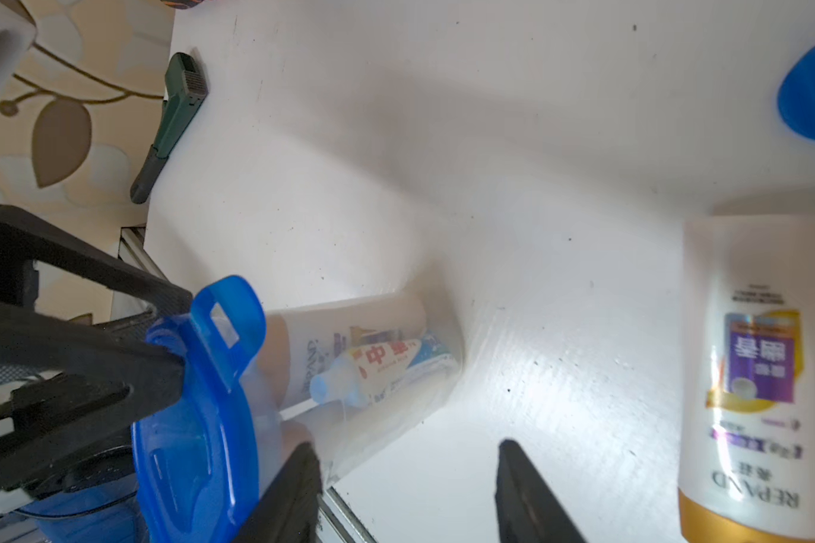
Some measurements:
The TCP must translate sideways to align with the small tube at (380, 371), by one centimetre to the left.
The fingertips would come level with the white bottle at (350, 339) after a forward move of eight centimetres.
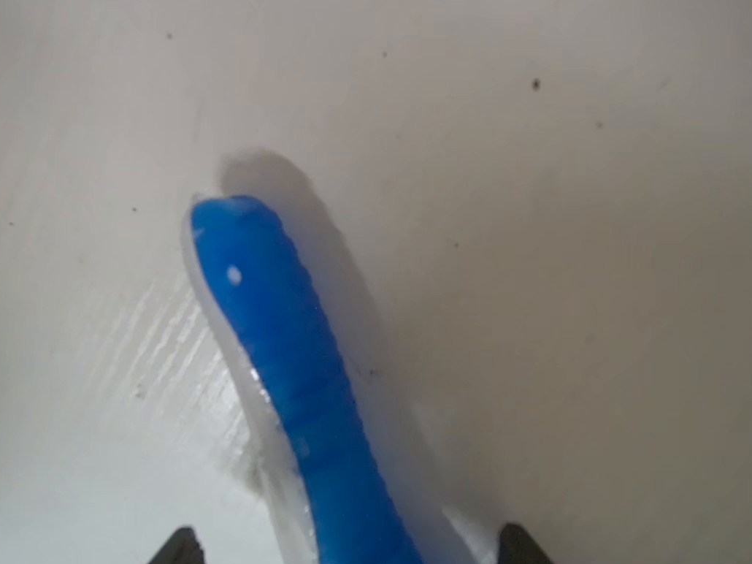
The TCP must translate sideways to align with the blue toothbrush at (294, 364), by one centimetre to the left.
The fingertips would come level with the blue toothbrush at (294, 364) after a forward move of one centimetre.
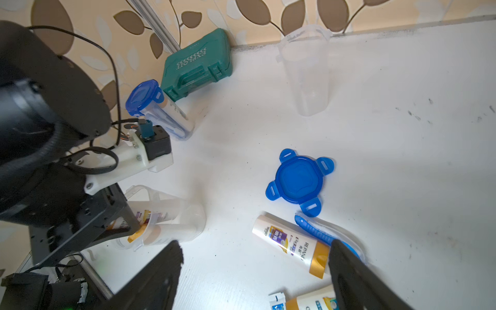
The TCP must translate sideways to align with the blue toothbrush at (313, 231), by nine centimetres to the right.
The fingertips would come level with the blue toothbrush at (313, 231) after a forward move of thirteen centimetres.
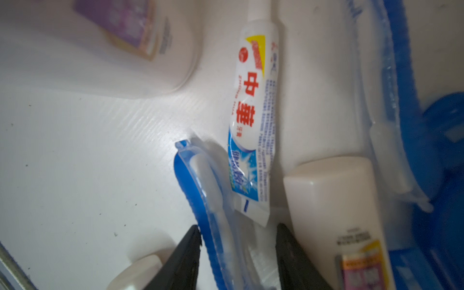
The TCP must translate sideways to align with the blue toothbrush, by two centimetres to the left.
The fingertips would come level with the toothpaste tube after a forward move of two centimetres.
